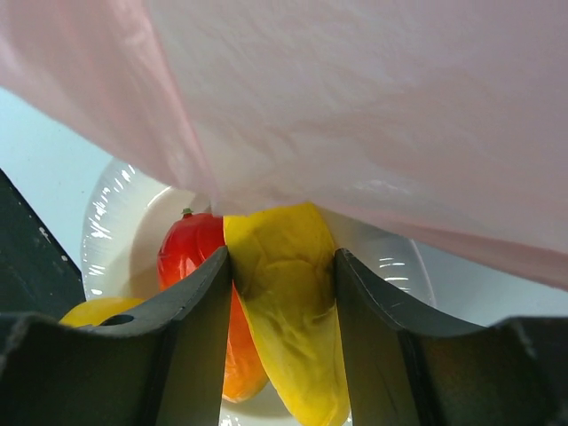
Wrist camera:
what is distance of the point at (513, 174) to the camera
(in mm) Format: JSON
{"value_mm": 157}
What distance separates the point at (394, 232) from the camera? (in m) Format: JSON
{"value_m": 0.177}
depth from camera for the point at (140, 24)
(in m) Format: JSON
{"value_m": 0.204}
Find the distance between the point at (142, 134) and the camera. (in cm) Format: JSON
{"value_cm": 22.0}
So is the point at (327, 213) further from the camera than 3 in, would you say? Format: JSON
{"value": true}
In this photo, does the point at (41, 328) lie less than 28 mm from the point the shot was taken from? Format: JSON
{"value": false}
